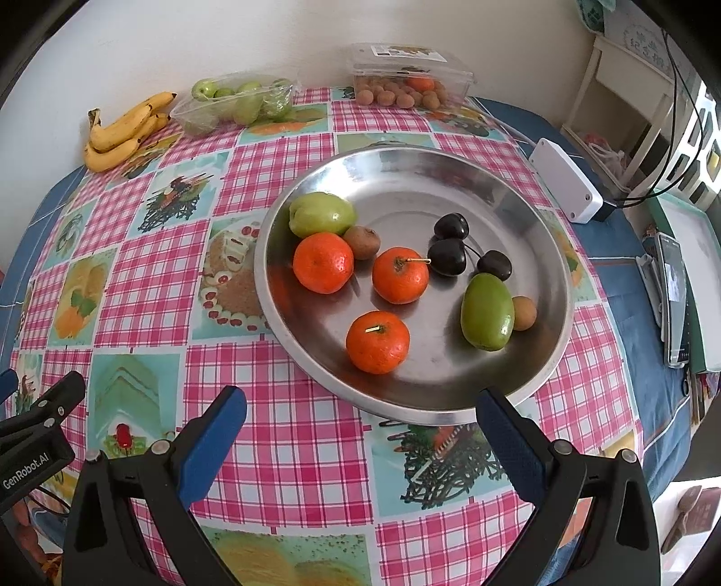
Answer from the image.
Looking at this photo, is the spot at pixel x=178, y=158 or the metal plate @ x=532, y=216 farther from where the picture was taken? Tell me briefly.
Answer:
The spot at pixel x=178, y=158, by depth.
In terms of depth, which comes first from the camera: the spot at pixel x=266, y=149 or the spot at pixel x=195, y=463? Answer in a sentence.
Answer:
The closer one is the spot at pixel x=195, y=463.
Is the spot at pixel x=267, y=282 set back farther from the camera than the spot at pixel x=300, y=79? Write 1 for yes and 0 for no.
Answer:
0
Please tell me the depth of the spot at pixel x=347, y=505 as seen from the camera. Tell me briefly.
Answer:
13.2 cm.
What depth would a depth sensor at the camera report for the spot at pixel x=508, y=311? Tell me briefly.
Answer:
15.2 cm, roughly.
